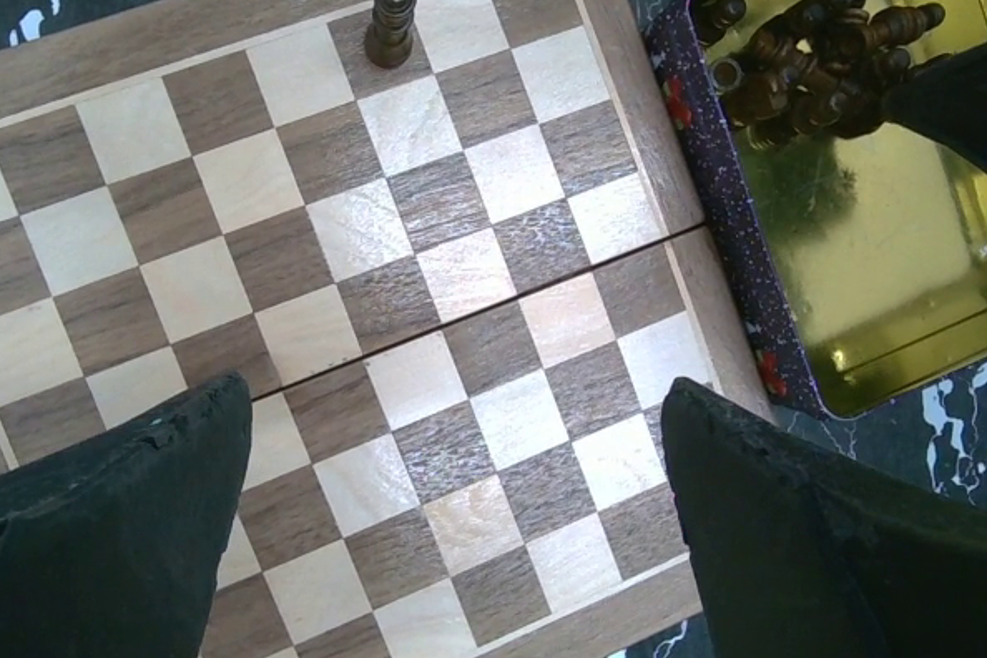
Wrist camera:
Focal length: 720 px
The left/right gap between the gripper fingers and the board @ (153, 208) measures 0.107 m left.
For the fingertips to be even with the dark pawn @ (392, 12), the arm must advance 0.127 m.
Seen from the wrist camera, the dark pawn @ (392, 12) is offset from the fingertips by 0.020 m left.
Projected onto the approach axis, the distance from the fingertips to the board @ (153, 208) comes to 0.104 m.
